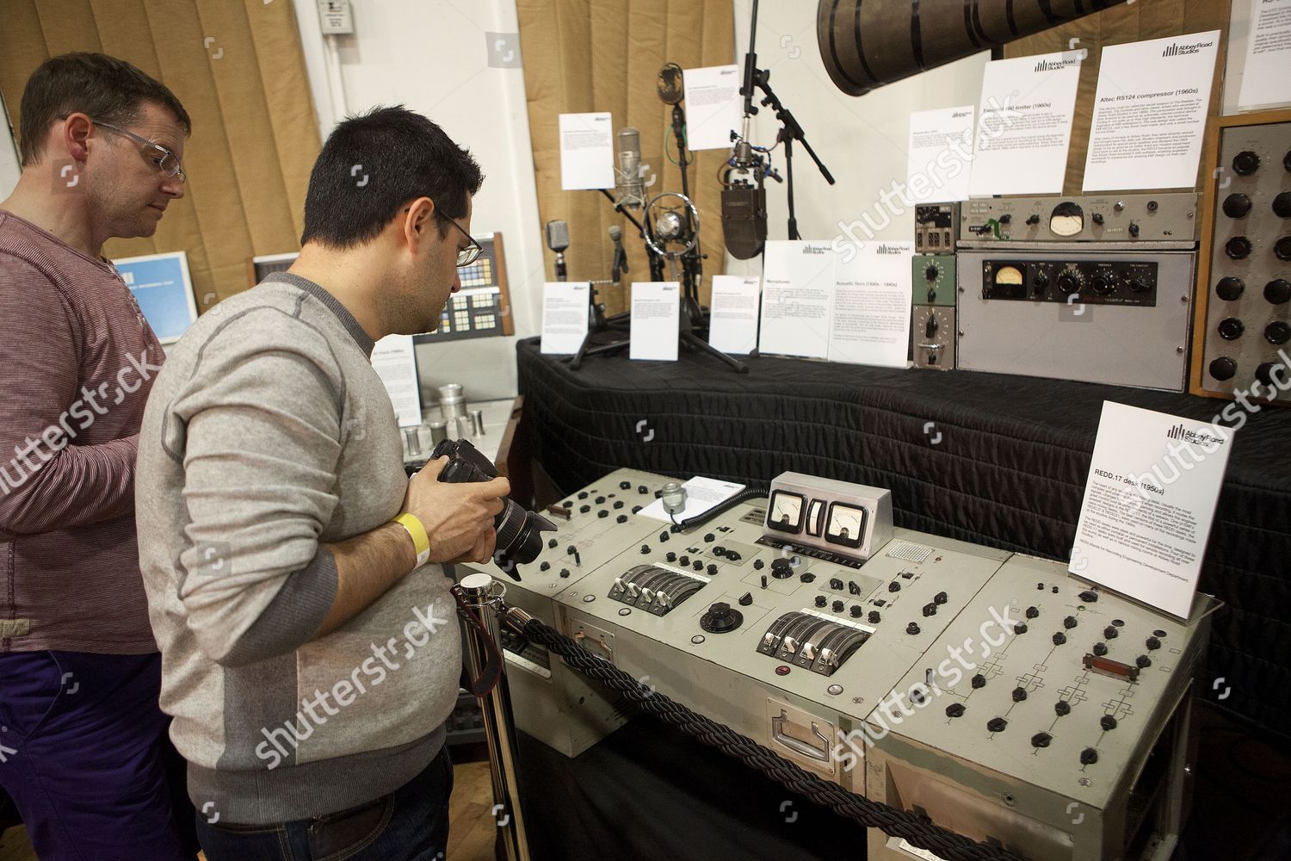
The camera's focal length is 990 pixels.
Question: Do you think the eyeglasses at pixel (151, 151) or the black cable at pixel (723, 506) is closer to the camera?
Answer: eyeglasses

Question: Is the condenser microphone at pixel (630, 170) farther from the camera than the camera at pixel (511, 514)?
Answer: Yep.

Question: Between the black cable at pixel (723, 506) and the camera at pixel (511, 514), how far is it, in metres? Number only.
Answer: 0.544

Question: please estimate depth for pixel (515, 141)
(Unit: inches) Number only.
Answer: 103.1

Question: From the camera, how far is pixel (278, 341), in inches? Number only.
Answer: 34.7

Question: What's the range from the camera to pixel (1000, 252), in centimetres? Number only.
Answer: 161.2

